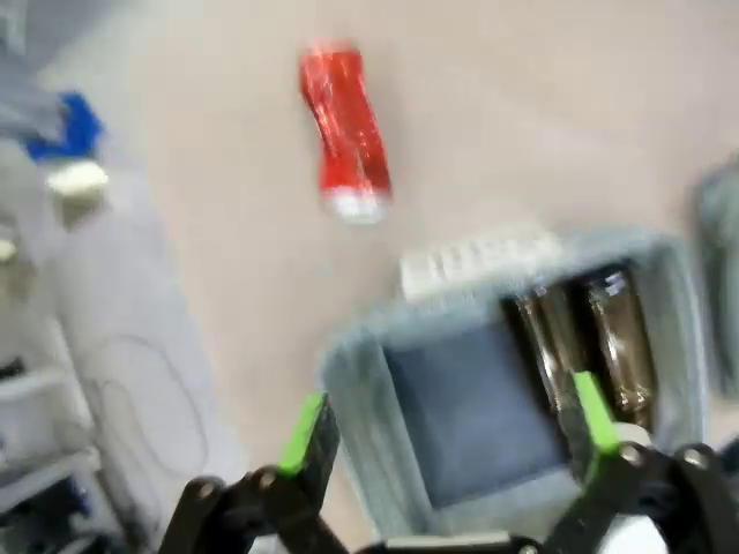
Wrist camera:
> what's the real distance the table @ (531, 92) to the red can @ (344, 133)
No need to be exact.
~17 cm
> Guess how far point (392, 337) is from the lens. No need to be exact.
~34 cm
> 10 cm — is the red can @ (344, 133) closer than that to the camera? True or false?
False
> Determine whether point (581, 84) is positioned at a distance of less than 68 cm from the camera. True or false?
True
> Say the depth of point (29, 338). No need to be exact.
~134 cm
